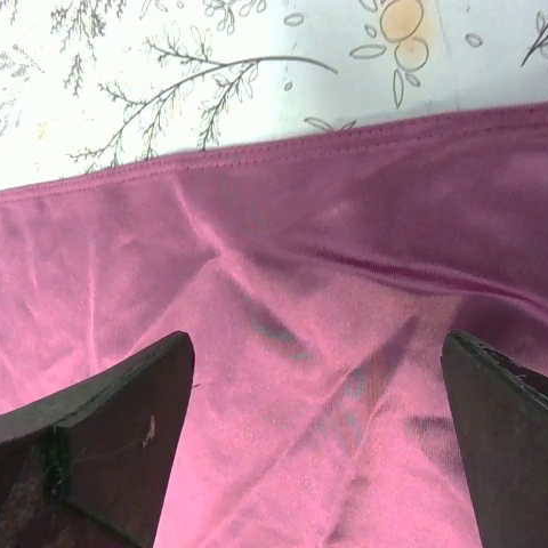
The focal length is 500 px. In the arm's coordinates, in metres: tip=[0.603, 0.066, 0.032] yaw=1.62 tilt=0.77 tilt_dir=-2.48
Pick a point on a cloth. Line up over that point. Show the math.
Cloth: at (320, 248)
Where the gripper would land: (353, 316)
Gap right in the image ≈ -0.013 m
Gap up in the image ≈ 0.023 m
Image right, in the arm's axes = (cos(yaw), sin(yaw)) = (cos(1.62), sin(1.62)) = (-0.049, 0.999)
Image up, in the arm's axes = (-sin(yaw), cos(yaw)) = (-0.999, -0.049)
Move = gap right × image right + gap up × image up = -0.013 × (-0.049, 0.999) + 0.023 × (-0.999, -0.049) = (-0.022, -0.014) m
Goal = tip + move = (0.603, 0.066) + (-0.022, -0.014) = (0.581, 0.052) m
Length of the move = √((-0.022)² + (-0.014)²) = 0.026 m
Lined up before moving (within 0.02 m)? 0.026 ≥ 0.02, so no
